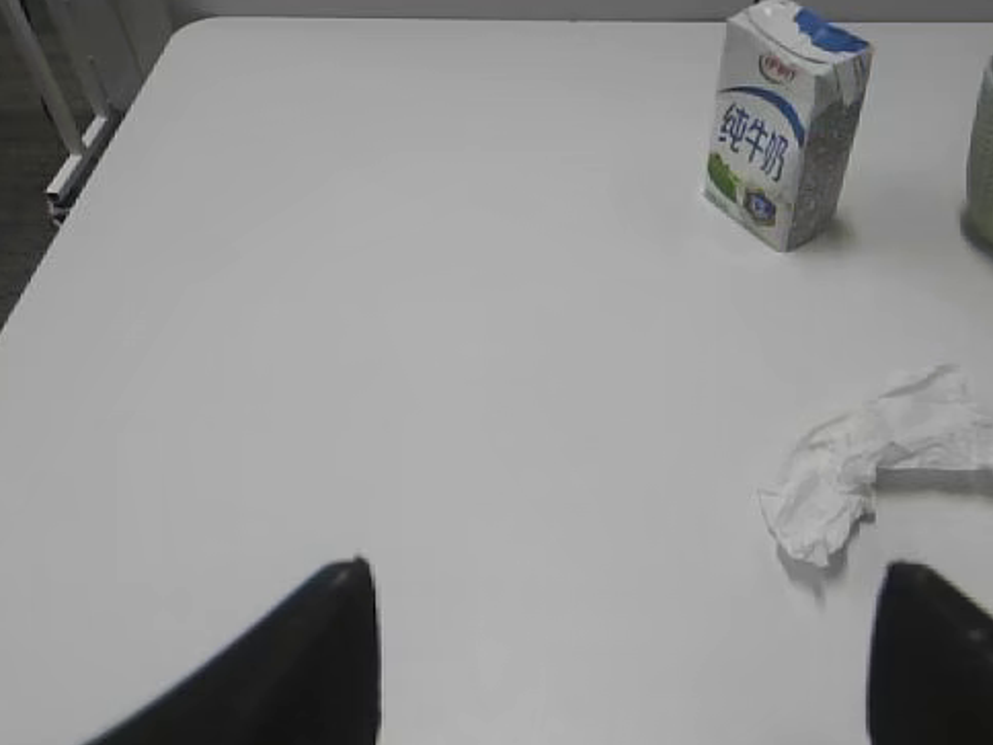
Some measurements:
Question: Would the gripper still be short of the white waste paper wad @ <920, 425> after advancing 40 cm in the direction it points? Write 1 for yes and 0 for no.
Answer: 0

Question: What side-to-side motion aligns the claw with the white waste paper wad @ <920, 425>? Round it. Tell me briefly.
Answer: Around 13 cm right.

